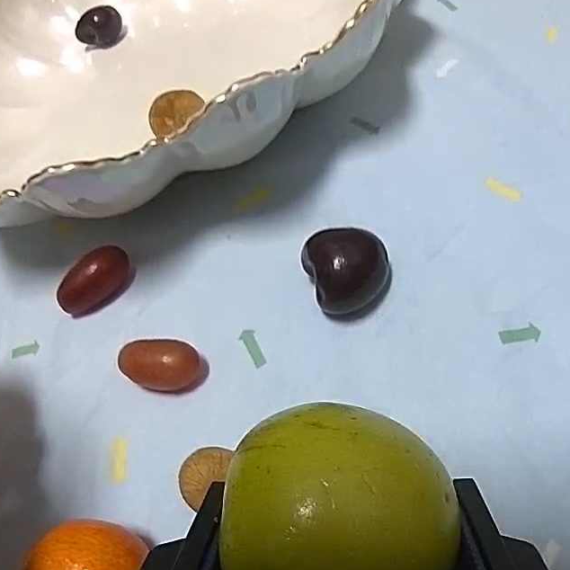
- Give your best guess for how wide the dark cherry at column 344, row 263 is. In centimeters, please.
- 2.6 cm
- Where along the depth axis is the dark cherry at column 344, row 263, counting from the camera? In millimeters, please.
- 176 mm
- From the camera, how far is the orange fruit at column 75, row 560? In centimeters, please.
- 13.4 cm
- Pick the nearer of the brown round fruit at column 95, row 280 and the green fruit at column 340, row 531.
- The green fruit
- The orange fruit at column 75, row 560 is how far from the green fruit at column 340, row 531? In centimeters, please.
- 9.3 cm
